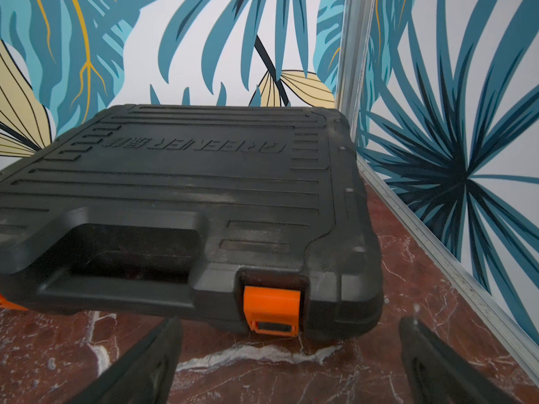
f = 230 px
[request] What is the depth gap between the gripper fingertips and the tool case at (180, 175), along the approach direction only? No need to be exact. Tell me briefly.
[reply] Approximately 14 centimetres.
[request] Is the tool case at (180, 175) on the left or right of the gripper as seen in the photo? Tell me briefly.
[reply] Looks like left.
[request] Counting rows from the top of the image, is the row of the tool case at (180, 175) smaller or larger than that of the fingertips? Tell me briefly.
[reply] The row number is smaller for the tool case at (180, 175).
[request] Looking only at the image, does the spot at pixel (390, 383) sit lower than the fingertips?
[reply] Yes.
